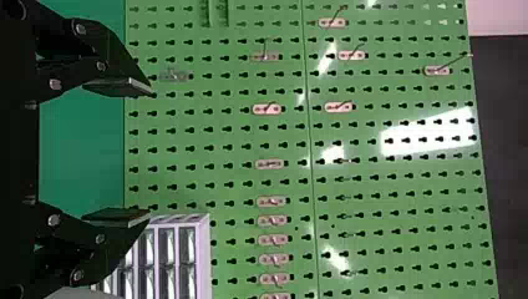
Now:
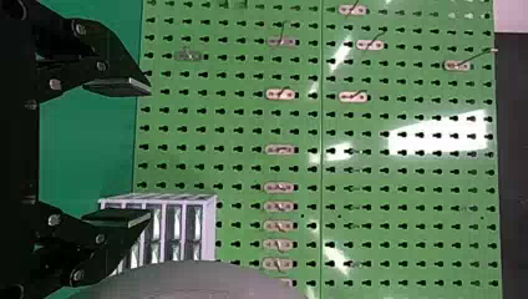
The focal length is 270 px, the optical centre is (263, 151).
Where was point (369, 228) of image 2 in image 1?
[363, 236]
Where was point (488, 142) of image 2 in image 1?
[472, 143]
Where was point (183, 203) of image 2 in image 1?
[175, 226]
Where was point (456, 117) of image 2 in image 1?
[440, 121]
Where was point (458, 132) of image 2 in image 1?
[443, 135]
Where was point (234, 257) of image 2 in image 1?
[231, 275]
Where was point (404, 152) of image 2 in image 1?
[392, 158]
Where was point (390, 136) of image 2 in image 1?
[377, 143]
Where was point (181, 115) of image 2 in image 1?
[169, 135]
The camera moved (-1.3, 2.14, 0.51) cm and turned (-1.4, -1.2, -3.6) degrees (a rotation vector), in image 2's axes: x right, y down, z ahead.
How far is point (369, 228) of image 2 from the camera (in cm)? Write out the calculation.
In image 1: (363, 236)
Lens distortion: small
Corrected for the turn = (363, 236) rotated by (1.4, 1.2, 3.6) degrees = (363, 236)
Shift in y = 236 - 228 = 8 px, too small to triangulate
Depth ≈ 73.8 cm
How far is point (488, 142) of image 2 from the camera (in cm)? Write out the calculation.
In image 1: (472, 143)
Lens distortion: small
Corrected for the turn = (472, 143) rotated by (1.4, 1.2, 3.6) degrees = (482, 150)
Shift in y = 150 - 142 = 8 px, too small to triangulate
Depth ≈ 74.5 cm
